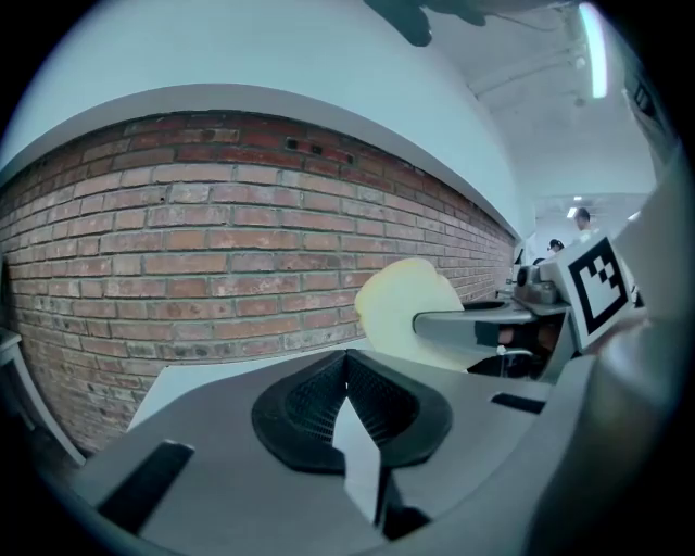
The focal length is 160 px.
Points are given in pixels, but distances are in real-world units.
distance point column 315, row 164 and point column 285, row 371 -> 522 mm.
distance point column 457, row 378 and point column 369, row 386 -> 46 mm.
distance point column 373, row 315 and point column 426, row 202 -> 716 mm.
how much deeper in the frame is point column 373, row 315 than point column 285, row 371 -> 92 mm.
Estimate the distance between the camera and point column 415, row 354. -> 165 mm.
